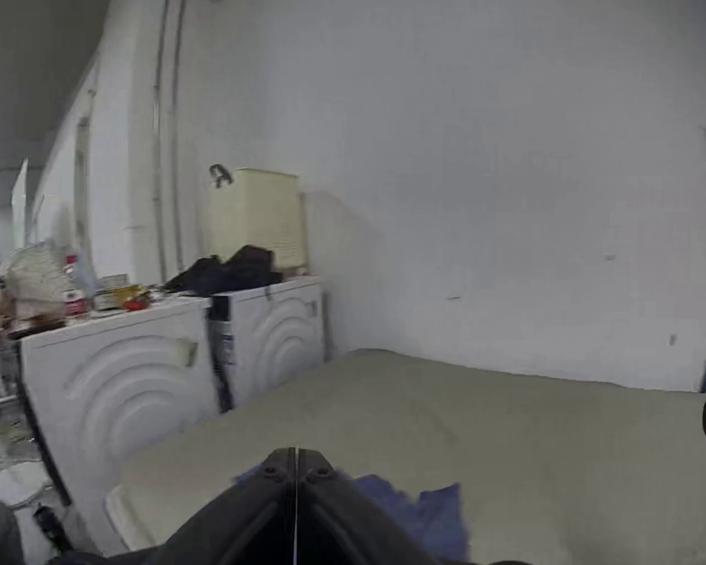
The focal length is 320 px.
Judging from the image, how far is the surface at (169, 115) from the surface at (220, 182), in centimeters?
82.9 centimeters
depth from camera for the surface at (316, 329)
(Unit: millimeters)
1403 millimeters
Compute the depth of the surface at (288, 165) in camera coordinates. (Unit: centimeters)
160.8 centimeters
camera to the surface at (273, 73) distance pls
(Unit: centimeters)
159.5 centimeters
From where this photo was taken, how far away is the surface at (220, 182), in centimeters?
127.1 centimeters
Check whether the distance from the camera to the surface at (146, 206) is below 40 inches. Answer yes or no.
no
